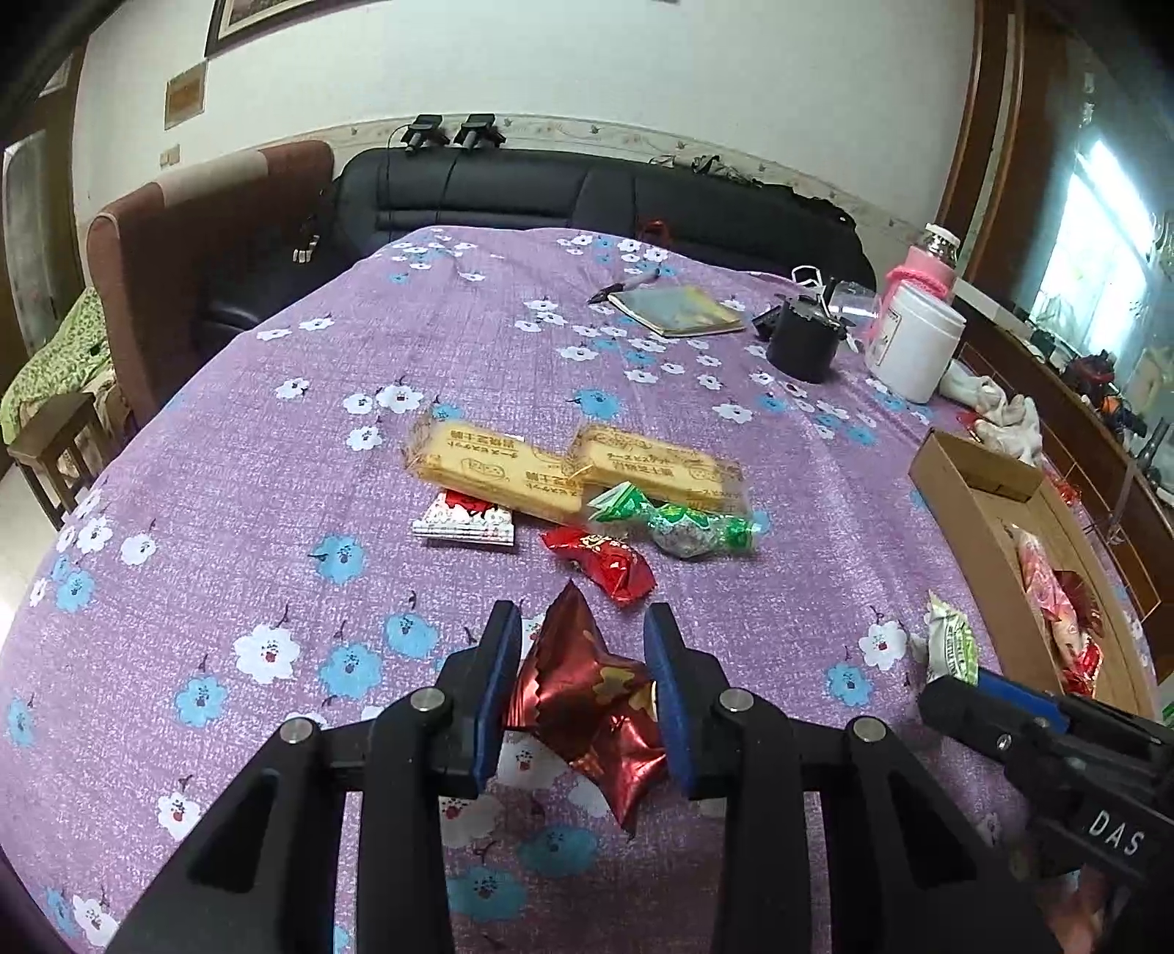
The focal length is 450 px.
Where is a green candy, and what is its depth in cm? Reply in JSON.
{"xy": [683, 525], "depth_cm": 17.4}
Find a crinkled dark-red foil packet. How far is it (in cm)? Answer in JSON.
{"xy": [588, 698], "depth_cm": 10.2}
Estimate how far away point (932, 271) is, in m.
0.354
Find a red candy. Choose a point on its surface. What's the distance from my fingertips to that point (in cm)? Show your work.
Where the fingertips would meet: pixel (581, 613), depth ≈ 13.1 cm
Red candy: pixel (602, 562), depth ≈ 15.9 cm
Ahead = object depth − fingertip depth = 15.9 − 13.1 = 2.8 cm
Right of the fingertips ≈ 0.7 cm
Down from the fingertips ≈ -1.1 cm
Straight-line distance = √(ahead² + right² + down²) = √(2.8² + 0.7² + (-1.1)²) = 3.1 cm
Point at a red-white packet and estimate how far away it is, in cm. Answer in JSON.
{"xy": [467, 518], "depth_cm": 17.0}
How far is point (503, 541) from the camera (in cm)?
16.8
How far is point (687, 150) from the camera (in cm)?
117.3
